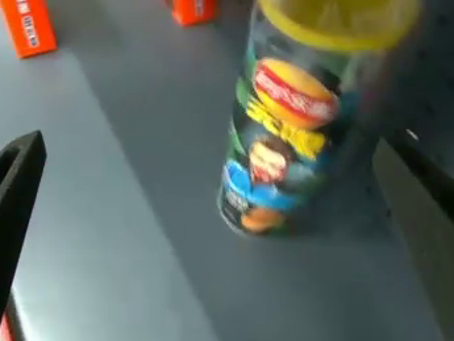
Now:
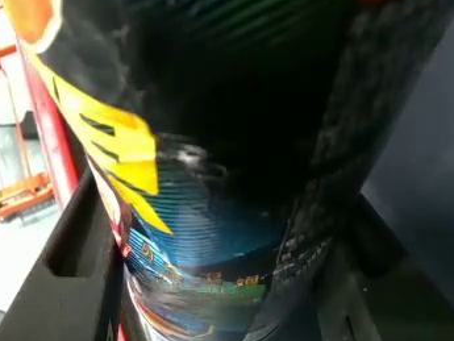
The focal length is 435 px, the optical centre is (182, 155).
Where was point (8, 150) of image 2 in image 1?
out of view
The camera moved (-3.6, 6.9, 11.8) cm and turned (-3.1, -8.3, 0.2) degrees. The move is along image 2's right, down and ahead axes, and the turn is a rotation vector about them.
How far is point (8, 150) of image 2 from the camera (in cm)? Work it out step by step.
Same point in image 1: out of view, so can't triangulate
Depth ≈ 134.9 cm
